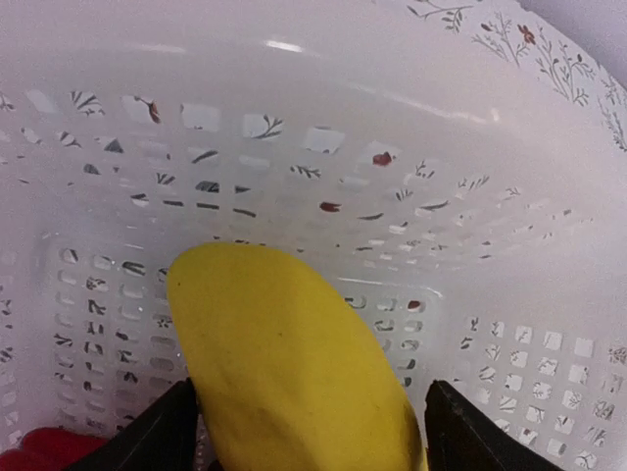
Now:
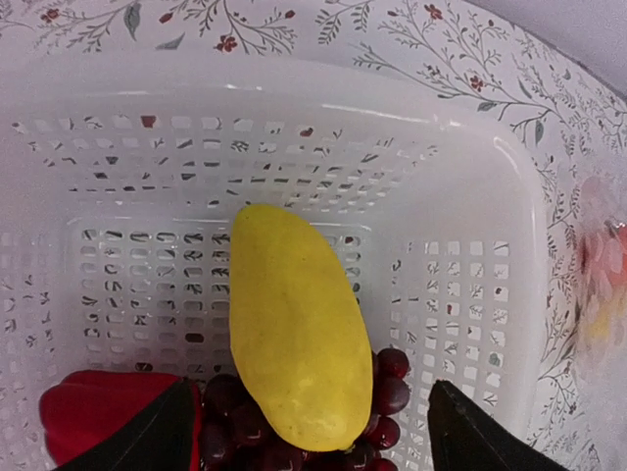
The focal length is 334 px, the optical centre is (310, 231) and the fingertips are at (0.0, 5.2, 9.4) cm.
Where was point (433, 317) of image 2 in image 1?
[505, 418]
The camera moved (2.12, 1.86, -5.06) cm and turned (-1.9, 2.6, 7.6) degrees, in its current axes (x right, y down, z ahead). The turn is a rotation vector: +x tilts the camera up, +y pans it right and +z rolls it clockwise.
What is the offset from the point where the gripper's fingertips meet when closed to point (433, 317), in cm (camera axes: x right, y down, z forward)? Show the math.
Same point in image 1: (505, 418)
Lens distortion: too large to triangulate
Depth by eye ≈ 16.6 cm
Right of the camera ≈ 6.6 cm
Down from the camera ≈ 4.6 cm
Offset = (right, down, depth) - fingertips = (6.6, 4.6, 16.6) - (0.0, 5.2, 9.4) = (6.6, -0.6, 7.2) cm
Between the fingers? no
